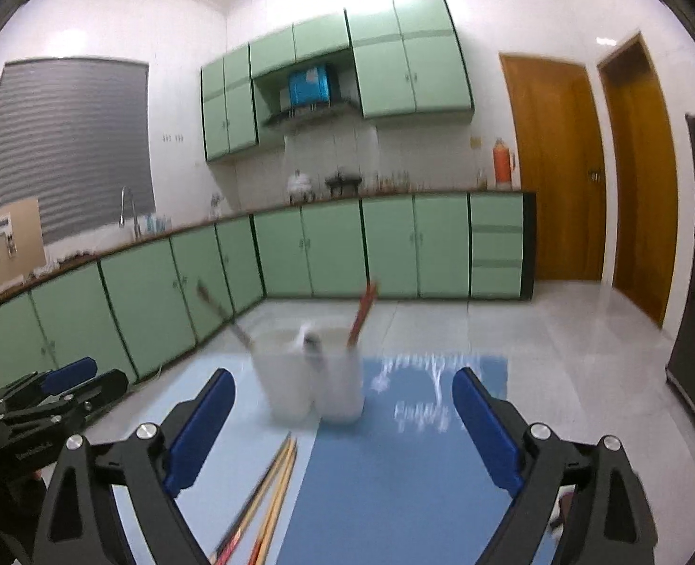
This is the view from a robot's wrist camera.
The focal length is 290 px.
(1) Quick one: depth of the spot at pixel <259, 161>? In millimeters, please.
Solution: 2675 mm
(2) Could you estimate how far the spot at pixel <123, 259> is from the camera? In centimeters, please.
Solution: 120.0 cm
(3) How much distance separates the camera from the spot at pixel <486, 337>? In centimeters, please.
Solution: 146.8 cm
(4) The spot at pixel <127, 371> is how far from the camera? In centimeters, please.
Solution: 119.5 cm
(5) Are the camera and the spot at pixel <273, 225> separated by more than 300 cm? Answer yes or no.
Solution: no
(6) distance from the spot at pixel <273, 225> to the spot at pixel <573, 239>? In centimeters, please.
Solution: 257.9 cm
